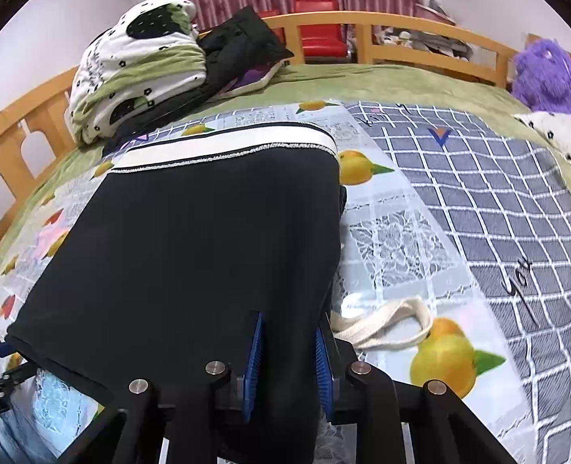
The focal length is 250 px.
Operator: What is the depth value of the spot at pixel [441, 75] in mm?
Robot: 729
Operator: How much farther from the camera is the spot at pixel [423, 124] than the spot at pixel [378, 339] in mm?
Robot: 227
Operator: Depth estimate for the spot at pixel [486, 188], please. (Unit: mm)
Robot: 248
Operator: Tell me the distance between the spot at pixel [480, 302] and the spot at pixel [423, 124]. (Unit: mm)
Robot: 347
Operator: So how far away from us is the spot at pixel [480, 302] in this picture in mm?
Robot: 154
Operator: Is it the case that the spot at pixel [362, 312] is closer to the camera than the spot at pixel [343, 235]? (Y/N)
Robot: Y
